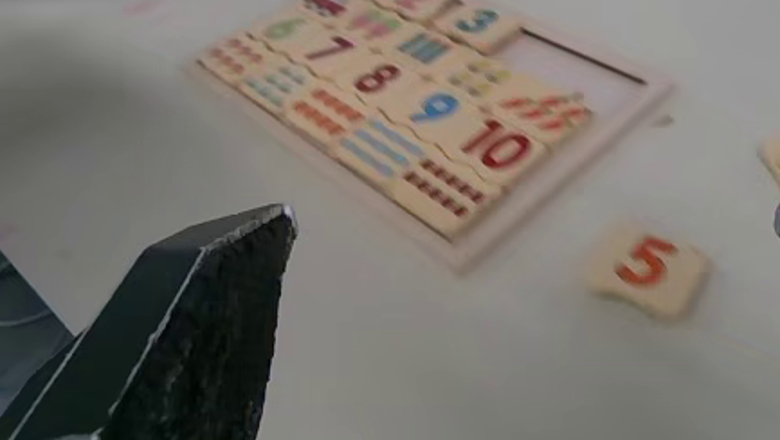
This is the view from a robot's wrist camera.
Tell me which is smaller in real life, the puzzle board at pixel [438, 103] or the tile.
The tile.
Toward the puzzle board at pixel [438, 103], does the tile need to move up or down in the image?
Up.
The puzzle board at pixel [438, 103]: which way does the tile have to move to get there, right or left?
Left.
